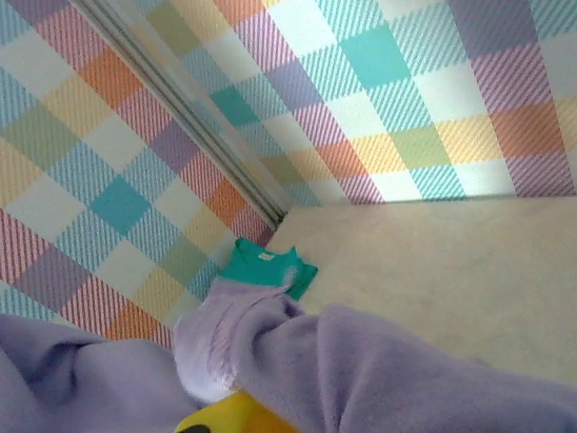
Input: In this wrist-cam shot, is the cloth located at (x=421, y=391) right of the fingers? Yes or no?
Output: Yes.
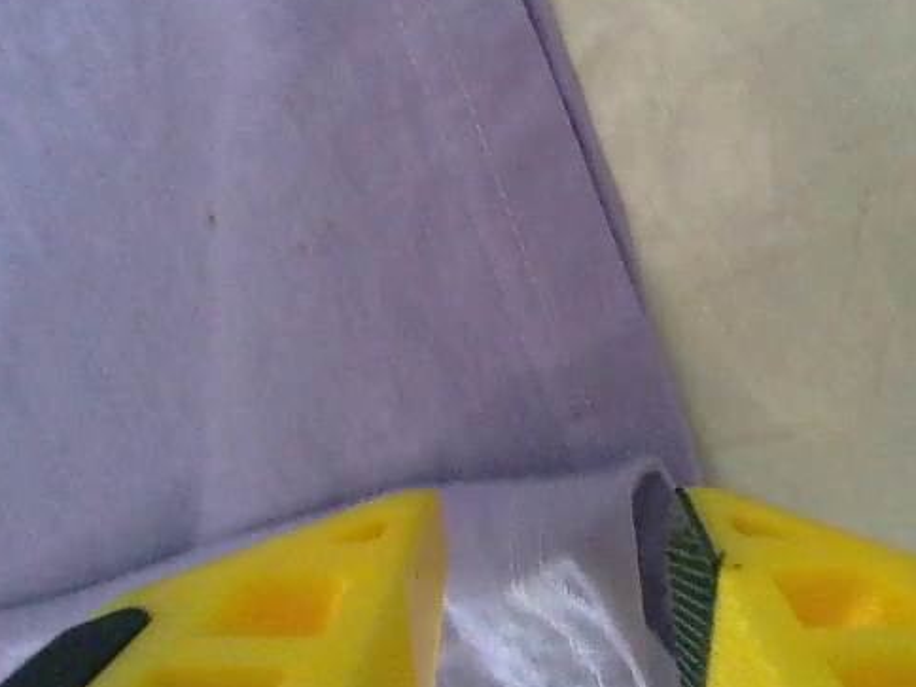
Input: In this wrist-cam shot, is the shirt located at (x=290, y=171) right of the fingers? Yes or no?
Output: No.
